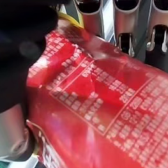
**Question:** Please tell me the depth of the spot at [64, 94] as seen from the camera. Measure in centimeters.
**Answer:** 9.1 centimeters

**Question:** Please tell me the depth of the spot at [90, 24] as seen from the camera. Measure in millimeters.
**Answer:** 121 millimeters

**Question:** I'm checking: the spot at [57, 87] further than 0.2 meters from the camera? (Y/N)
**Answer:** N

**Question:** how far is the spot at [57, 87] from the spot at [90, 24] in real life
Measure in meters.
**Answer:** 0.049 meters

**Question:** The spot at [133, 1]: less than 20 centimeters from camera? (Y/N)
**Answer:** Y

